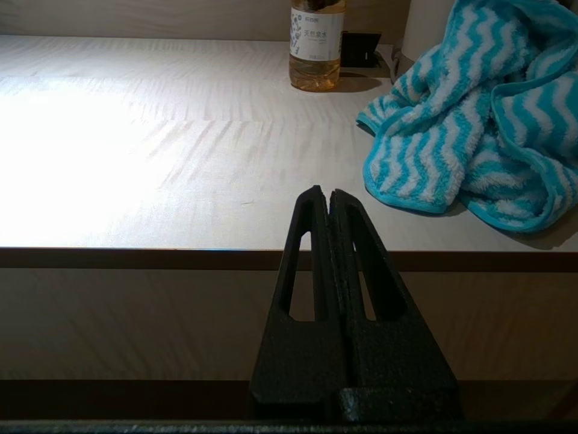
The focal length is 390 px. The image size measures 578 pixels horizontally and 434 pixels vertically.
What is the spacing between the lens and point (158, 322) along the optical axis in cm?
32.1

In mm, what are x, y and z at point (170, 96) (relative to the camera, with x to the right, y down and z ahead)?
(-155, -159, 513)

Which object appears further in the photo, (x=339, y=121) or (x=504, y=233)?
(x=339, y=121)

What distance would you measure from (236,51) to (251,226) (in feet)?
1.56

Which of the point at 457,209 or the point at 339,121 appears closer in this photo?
the point at 457,209

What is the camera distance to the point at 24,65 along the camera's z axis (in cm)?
59.5

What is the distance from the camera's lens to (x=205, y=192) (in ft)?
1.11

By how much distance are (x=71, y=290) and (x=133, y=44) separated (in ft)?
1.78

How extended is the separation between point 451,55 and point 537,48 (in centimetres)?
7.9

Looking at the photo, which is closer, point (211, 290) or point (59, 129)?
point (211, 290)

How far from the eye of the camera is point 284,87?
53.8 cm

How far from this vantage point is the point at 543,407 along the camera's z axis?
0.41 m

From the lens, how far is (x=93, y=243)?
284mm

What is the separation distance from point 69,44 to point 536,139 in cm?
73.3

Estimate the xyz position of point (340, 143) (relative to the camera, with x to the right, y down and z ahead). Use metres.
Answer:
(0.055, -0.078, 0.412)

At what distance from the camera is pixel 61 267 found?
287 millimetres

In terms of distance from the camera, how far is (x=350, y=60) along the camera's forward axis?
2.015 feet

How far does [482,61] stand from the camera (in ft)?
1.03

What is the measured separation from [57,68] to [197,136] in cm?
32.3

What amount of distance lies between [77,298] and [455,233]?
0.982 feet

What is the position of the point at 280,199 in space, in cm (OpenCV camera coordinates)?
(-0.7, -1.5, 33.3)
